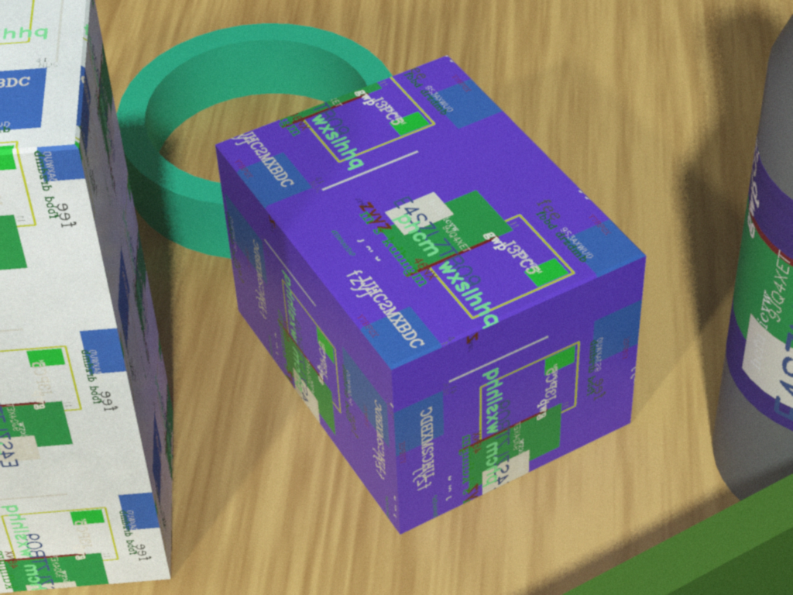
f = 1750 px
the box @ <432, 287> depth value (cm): 46.0
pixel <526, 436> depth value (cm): 49.2
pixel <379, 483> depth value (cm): 48.8
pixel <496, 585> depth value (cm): 47.8
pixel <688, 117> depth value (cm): 61.4
